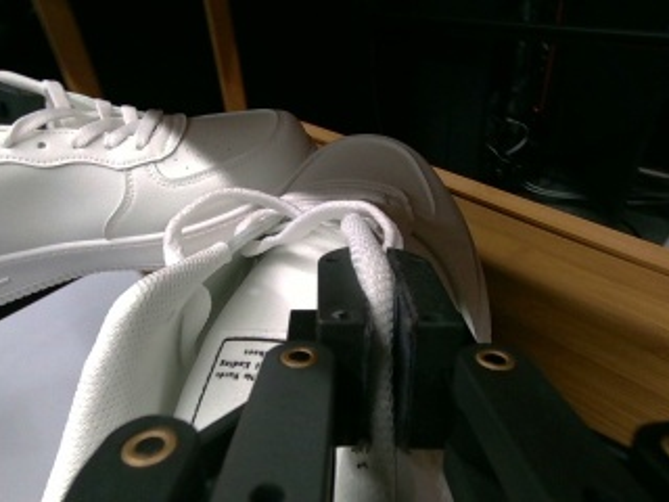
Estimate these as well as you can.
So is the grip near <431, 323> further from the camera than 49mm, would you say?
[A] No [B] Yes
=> [B]
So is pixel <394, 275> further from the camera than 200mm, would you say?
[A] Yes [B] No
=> [B]
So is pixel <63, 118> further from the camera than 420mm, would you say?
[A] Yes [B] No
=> [B]
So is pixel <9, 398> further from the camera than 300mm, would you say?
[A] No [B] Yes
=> [B]
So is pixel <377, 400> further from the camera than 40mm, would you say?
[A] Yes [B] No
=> [A]
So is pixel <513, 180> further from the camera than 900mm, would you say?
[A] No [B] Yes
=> [B]
